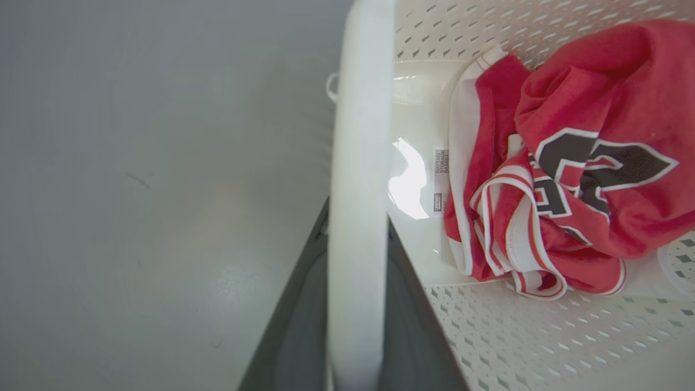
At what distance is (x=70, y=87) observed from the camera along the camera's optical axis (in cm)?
17.8

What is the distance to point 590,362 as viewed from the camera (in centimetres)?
15.4

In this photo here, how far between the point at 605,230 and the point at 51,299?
15.26 inches

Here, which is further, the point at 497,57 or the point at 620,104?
the point at 497,57

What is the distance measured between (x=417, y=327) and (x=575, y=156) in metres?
0.13

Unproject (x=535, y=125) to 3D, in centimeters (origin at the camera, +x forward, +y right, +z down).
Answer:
(13.6, 9.7, -3.6)

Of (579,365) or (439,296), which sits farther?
(439,296)

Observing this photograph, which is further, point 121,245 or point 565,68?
point 121,245

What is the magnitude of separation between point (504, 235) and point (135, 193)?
0.26m

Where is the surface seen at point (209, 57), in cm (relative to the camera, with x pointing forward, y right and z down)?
(18.5, -9.9, -9.9)

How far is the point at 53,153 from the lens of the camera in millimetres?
185

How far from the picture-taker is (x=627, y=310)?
0.599 ft

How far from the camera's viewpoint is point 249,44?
18.6 cm

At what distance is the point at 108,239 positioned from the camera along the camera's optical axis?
0.20 meters

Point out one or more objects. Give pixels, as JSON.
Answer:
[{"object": "smooth white side handle", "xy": [358, 133]}]

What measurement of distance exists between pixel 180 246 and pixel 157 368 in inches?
4.61

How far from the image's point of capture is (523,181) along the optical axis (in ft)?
0.48

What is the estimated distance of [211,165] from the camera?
0.20m
